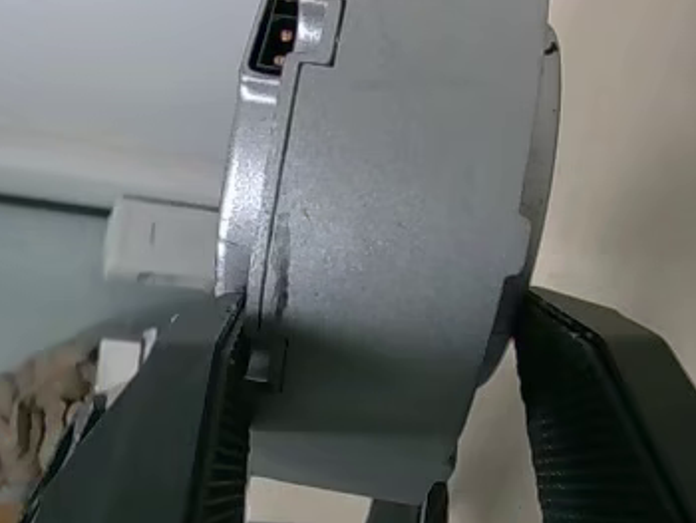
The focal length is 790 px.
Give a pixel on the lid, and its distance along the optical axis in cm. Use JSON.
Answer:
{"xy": [448, 104], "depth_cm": 8.8}

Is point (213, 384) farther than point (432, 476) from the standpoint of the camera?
No

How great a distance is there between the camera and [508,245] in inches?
3.40

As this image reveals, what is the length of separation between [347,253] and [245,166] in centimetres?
1.8

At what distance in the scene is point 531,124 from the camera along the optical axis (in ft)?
0.286

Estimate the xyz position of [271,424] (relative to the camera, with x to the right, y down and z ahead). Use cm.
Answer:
(-0.9, 2.0, 9.5)

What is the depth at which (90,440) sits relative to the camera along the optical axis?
7.0cm

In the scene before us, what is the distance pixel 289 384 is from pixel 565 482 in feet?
0.103

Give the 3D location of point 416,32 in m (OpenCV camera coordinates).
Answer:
(0.008, -0.027, 0.091)

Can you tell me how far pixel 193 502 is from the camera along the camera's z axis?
61 millimetres

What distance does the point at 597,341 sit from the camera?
78 mm

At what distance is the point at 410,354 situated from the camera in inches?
3.53

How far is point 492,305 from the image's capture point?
87 mm

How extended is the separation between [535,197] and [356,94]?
0.079 ft

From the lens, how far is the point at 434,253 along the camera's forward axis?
0.087m
